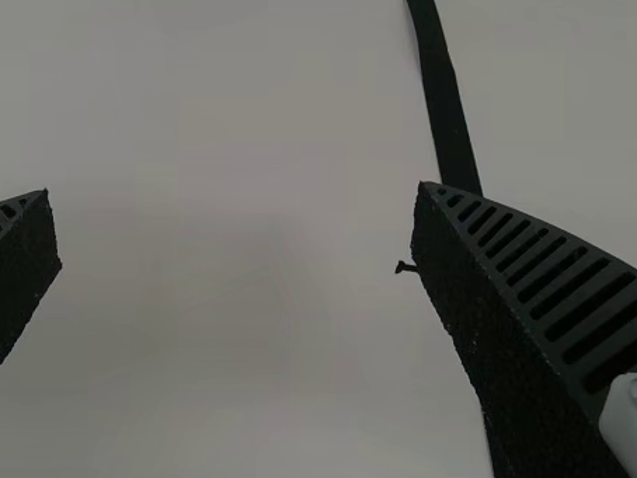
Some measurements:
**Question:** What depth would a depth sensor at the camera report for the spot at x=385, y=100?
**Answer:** 15.5 inches

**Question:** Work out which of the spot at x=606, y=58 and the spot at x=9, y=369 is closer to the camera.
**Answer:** the spot at x=9, y=369

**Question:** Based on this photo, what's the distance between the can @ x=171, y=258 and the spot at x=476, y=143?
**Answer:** can't see any can

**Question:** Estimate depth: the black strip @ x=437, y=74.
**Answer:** 16.2 inches

